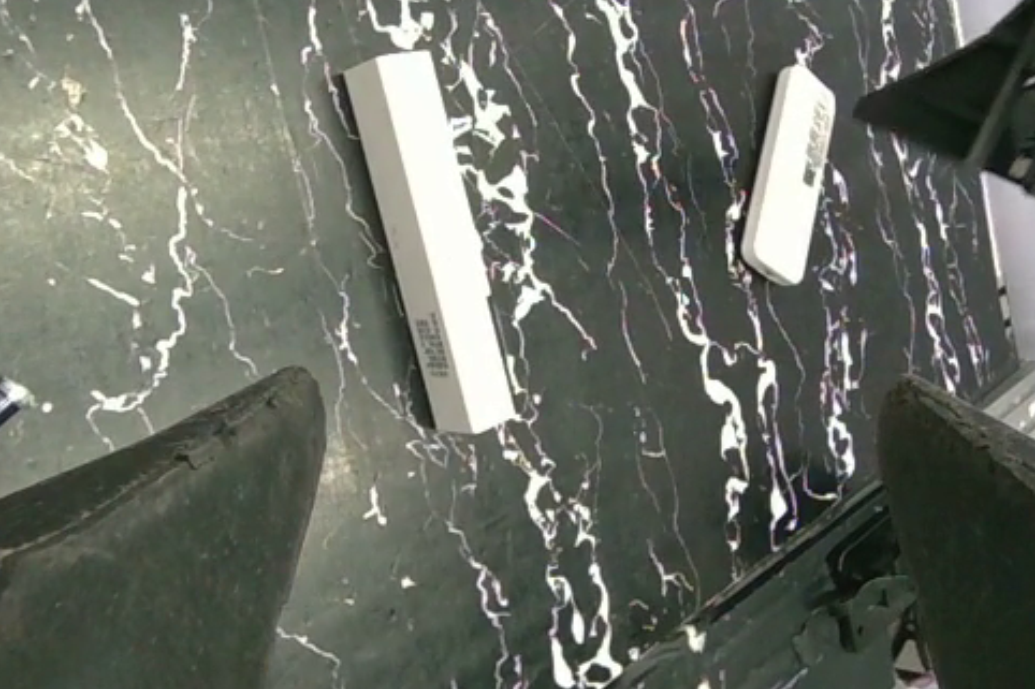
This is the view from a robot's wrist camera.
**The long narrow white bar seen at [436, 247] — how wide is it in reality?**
3.5 cm.

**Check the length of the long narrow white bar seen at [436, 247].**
14.9 cm.

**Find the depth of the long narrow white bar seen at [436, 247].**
35.9 cm.

